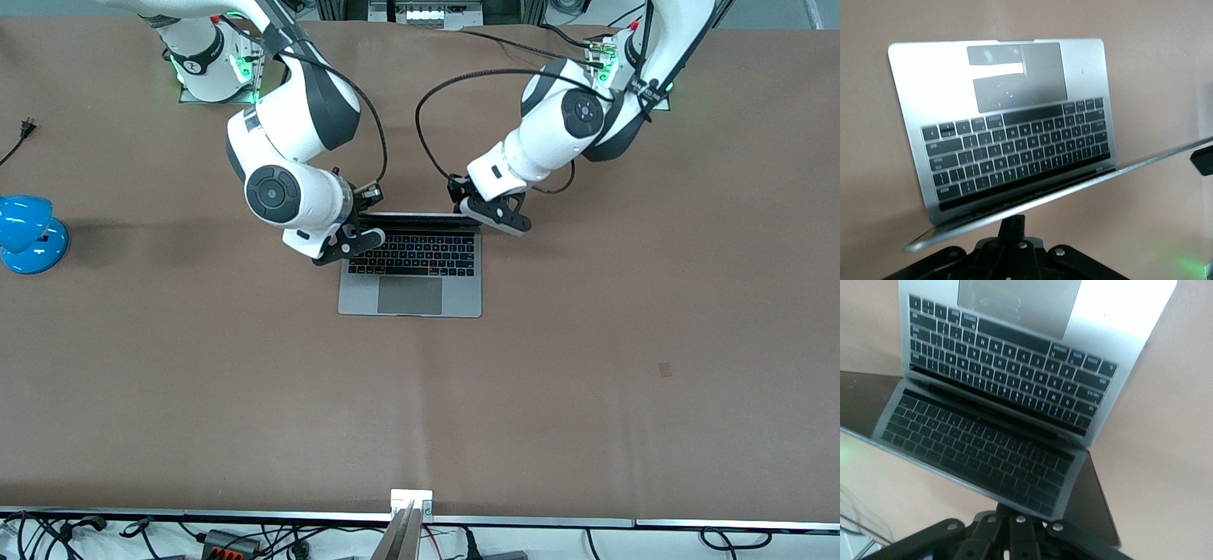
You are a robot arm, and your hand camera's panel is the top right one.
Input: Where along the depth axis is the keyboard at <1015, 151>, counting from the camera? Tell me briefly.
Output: 310 millimetres, roughly.
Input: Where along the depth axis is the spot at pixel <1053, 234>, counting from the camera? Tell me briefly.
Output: 350 millimetres, roughly.
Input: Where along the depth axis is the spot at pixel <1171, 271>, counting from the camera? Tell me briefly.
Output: 489 millimetres, roughly.
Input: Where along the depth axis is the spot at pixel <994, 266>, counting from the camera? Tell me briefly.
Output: 98 millimetres, roughly.
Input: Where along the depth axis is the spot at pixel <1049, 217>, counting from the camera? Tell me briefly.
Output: 345 millimetres, roughly.
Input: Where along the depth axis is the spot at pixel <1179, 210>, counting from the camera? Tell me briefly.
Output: 486 millimetres, roughly.
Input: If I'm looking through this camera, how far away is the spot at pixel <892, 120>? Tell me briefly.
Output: Around 248 millimetres.
